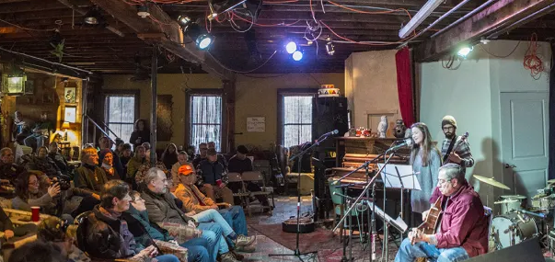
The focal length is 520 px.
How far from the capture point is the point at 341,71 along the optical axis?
1477 centimetres

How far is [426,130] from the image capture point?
7.52m

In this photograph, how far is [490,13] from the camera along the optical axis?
6759mm

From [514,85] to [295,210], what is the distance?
4.47 m

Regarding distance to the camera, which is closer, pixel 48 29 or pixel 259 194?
pixel 48 29

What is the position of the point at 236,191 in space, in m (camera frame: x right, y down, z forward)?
(-0.86, 1.23, 10.47)

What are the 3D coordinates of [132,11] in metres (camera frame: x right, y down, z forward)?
(-1.53, -1.27, 5.41)

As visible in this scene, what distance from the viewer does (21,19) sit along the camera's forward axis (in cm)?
776

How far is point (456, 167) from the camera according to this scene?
4878 mm

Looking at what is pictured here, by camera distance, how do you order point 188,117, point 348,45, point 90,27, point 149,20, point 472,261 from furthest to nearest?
point 188,117, point 348,45, point 90,27, point 149,20, point 472,261

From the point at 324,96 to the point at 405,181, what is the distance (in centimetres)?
550

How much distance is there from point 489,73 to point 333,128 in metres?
2.77

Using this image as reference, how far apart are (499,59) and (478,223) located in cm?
470

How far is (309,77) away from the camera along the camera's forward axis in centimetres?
1470

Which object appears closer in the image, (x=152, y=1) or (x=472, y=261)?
(x=472, y=261)

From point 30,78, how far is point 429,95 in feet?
31.4

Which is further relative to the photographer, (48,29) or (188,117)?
(188,117)

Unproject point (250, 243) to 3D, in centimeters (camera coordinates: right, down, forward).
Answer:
(-37, 150, 691)

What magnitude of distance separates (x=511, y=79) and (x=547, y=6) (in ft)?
10.5

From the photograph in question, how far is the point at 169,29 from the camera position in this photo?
645 cm

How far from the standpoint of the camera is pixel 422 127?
7.49m

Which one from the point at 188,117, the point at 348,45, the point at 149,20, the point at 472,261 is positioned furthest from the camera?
the point at 188,117

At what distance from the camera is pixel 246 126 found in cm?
1467
